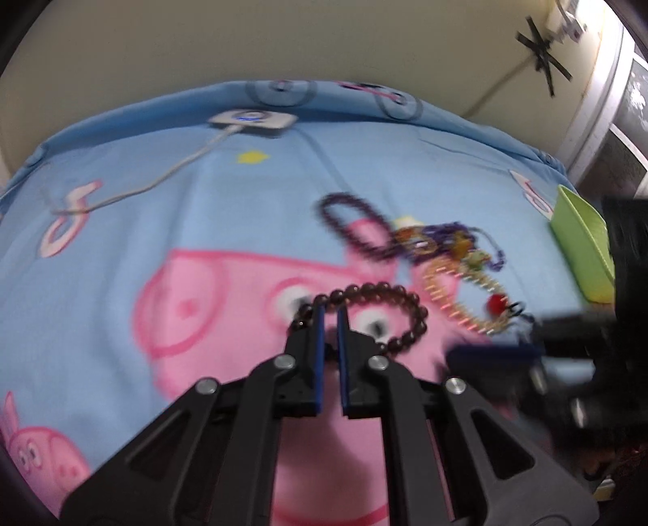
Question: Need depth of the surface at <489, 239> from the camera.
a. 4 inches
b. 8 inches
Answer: b. 8 inches

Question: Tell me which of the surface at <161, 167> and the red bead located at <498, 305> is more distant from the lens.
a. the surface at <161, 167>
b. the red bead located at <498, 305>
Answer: a. the surface at <161, 167>

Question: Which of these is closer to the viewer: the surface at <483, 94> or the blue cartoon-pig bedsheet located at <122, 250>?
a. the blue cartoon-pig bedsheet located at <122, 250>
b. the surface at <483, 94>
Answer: a. the blue cartoon-pig bedsheet located at <122, 250>

